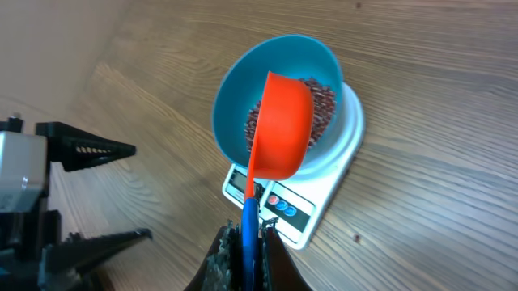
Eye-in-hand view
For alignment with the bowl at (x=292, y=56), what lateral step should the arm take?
0.044 metres to the right
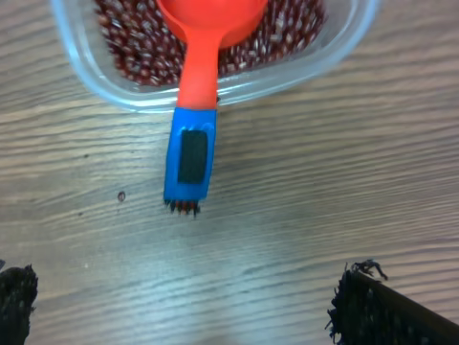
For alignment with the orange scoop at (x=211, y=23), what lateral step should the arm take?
0.012 metres to the right
